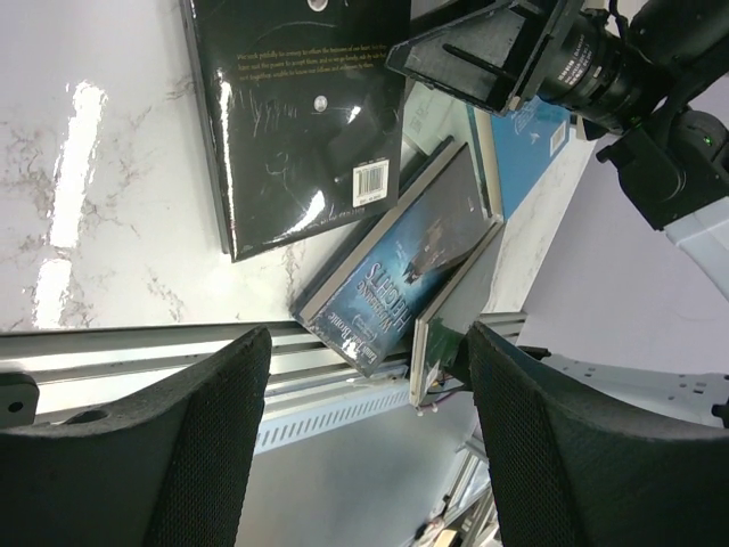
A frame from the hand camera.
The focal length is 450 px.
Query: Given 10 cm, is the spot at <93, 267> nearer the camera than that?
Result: no
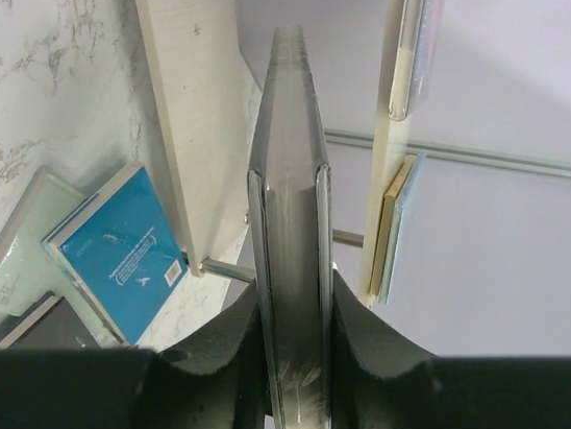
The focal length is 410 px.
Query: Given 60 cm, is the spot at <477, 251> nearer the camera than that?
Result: no
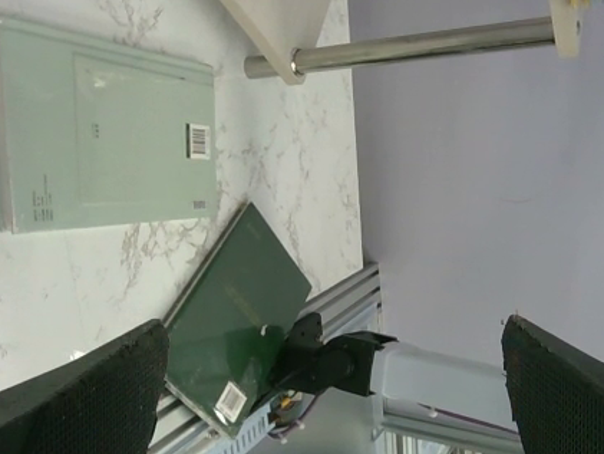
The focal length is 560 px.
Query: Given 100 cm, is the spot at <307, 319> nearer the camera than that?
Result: yes
